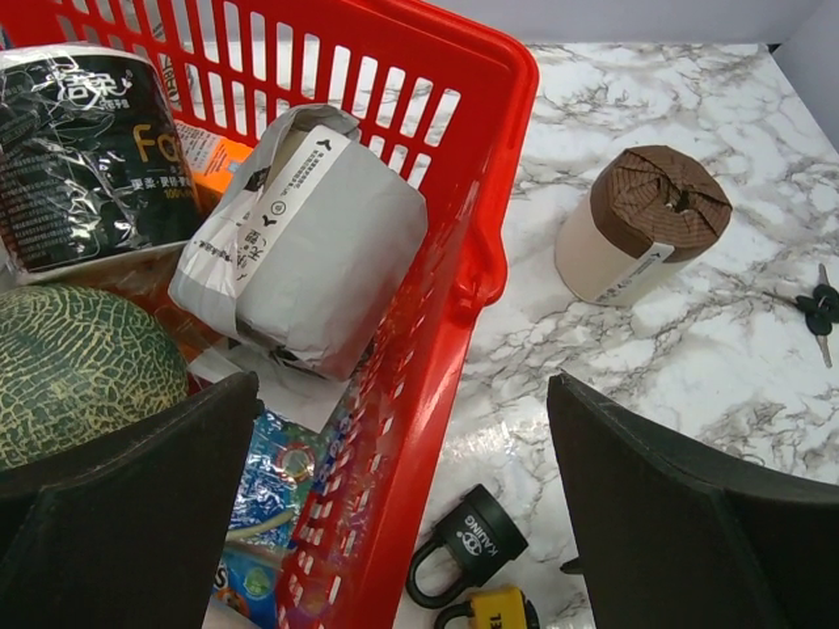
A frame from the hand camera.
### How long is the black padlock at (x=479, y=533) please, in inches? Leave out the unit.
3

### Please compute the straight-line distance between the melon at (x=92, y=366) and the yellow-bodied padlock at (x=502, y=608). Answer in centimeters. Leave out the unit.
29

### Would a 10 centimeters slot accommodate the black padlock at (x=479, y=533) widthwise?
yes

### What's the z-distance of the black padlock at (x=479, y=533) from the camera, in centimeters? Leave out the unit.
36

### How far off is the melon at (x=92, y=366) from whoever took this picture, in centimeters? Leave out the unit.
23

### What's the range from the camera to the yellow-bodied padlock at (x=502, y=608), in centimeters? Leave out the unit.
35

